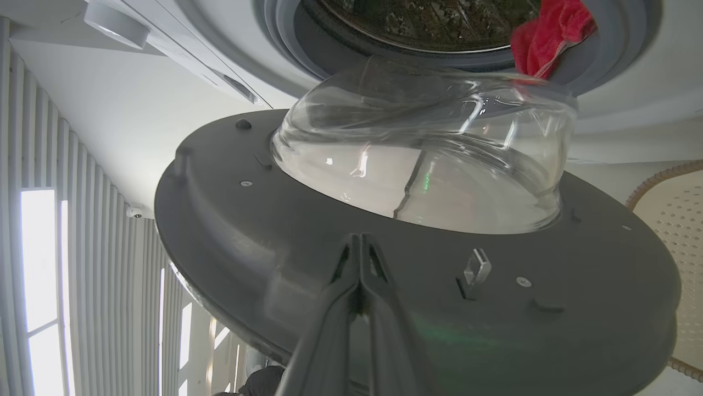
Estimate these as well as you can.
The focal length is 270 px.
I need the actual distance from the surface at 643,202 to the surface at 621,113, not the on-screen one. Answer in a sentence.
A straight line from the surface at 643,202 to the surface at 621,113 would be 40.7cm long.
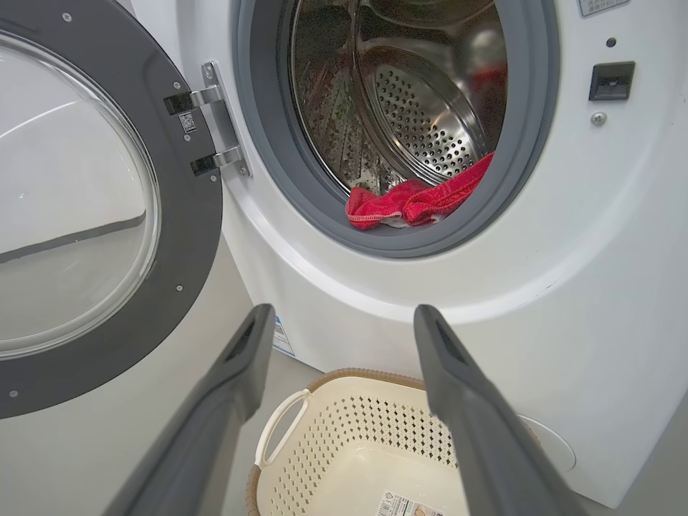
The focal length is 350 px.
I need the actual distance from the drum located at 426,122 to the washing machine door located at 190,251, not the on-screen one. Answer in a sentence.
A straight line from the drum located at 426,122 to the washing machine door located at 190,251 would be 51.0cm long.
